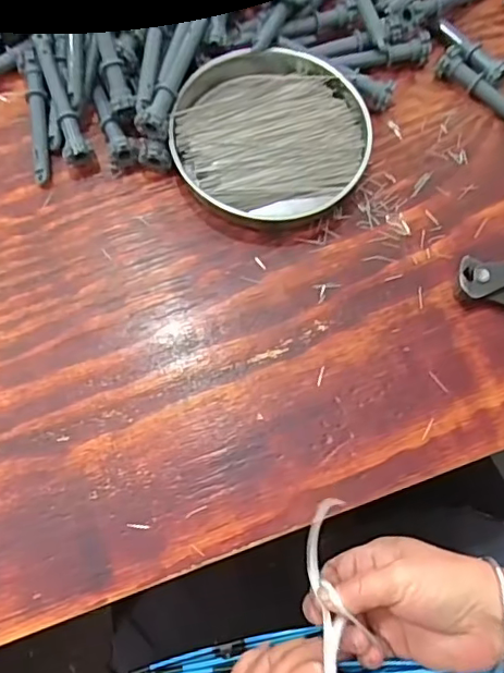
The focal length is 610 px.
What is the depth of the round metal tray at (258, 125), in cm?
41.7
